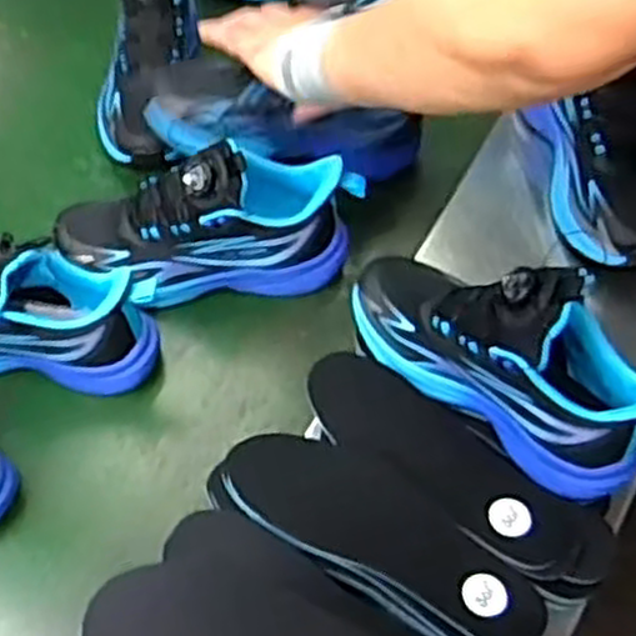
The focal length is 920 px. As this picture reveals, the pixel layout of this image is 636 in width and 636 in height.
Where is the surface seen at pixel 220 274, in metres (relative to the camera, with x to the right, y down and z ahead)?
(-0.084, -0.036, 0.790)

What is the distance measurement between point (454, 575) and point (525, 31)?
12.71 inches

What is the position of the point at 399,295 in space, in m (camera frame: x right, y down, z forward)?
(0.059, -0.015, 0.713)

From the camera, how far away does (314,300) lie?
84.9 centimetres

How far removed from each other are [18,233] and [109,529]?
0.320 meters

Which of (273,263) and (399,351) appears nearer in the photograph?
(399,351)

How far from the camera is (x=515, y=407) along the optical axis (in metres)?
0.650

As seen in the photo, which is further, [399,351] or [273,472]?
[399,351]

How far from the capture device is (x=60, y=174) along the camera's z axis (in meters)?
0.891

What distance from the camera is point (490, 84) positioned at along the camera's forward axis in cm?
50.7

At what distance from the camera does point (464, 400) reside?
0.696m

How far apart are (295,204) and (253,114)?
0.293 feet

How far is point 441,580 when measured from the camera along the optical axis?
0.592m

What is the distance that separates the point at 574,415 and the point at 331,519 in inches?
6.72

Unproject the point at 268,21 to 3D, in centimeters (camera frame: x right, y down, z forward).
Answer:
(-4.1, -22.2, 73.7)

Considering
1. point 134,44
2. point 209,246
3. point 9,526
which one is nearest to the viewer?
point 9,526

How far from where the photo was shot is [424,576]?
594 mm

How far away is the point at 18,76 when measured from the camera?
3.199 feet

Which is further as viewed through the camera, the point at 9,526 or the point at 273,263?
the point at 273,263

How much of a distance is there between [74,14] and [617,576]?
81.4cm

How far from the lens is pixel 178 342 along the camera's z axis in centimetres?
81.4

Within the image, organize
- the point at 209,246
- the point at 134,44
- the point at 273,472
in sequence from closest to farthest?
the point at 273,472 < the point at 209,246 < the point at 134,44

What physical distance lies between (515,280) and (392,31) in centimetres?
17.4
